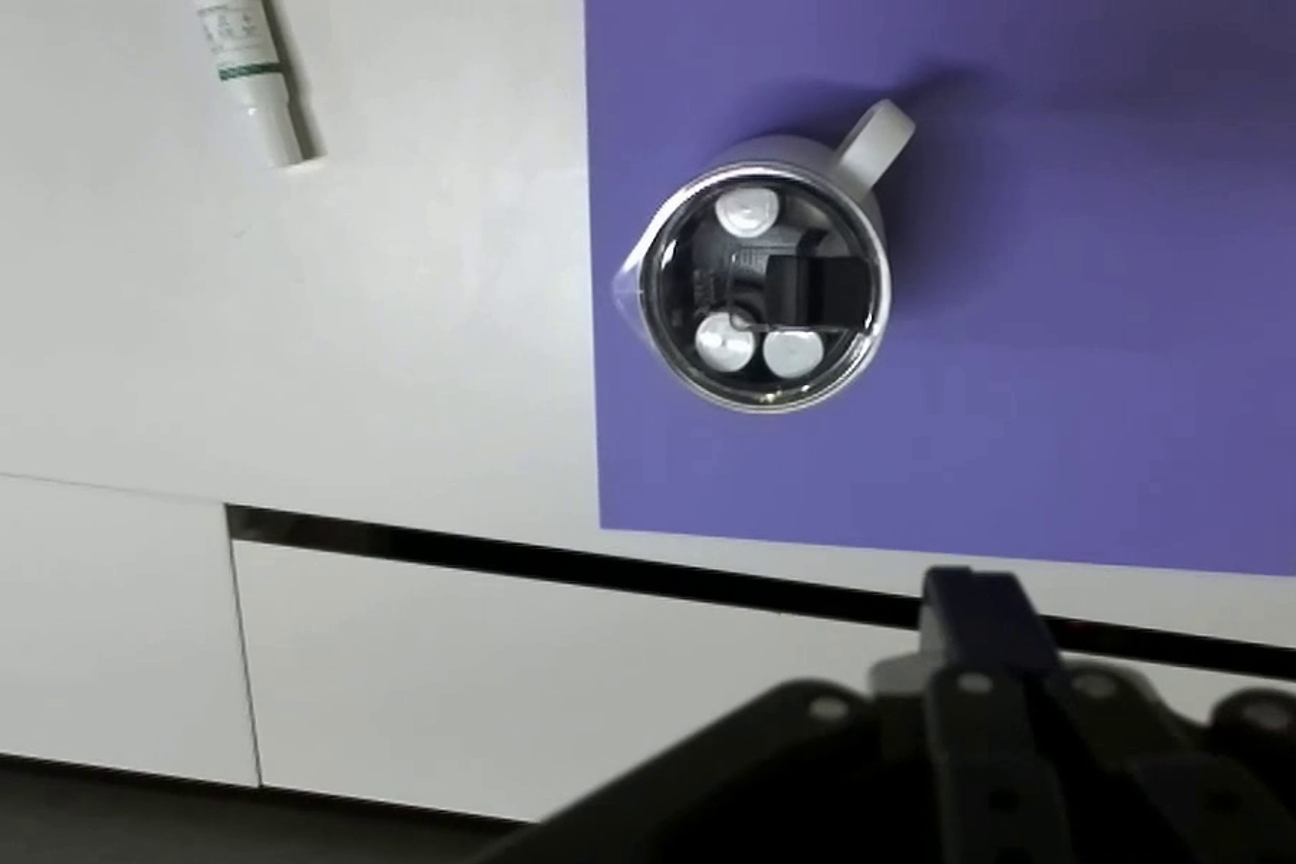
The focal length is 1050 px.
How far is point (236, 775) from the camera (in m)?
0.588
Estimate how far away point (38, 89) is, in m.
0.435
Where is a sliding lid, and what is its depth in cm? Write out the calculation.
Pixel: (740, 281)
Endpoints: (678, 203), (848, 372)
Size in the image = sqrt((848 - 678)^2 + (372 - 203)^2) = 240 px
Real size ≈ 8.0 cm
Depth = focal length * real size / size in the image = 1050 * 8.0 / 240 = 35.0 cm
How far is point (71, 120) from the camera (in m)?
0.439
